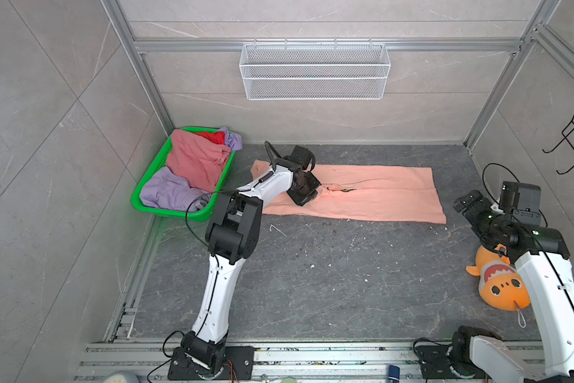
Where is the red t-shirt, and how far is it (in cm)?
(217, 137), 108.2 cm
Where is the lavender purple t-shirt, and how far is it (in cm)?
(167, 190), 100.3 cm
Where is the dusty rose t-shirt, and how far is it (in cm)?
(202, 159), 106.0 cm
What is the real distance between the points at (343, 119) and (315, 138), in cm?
14.8
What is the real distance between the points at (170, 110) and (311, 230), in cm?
69.1
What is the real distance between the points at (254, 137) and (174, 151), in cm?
30.6
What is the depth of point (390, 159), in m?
1.18
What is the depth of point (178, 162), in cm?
106.7
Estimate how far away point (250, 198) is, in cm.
62.6
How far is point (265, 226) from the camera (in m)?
1.00
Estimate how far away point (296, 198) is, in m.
0.96
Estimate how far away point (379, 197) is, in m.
1.06
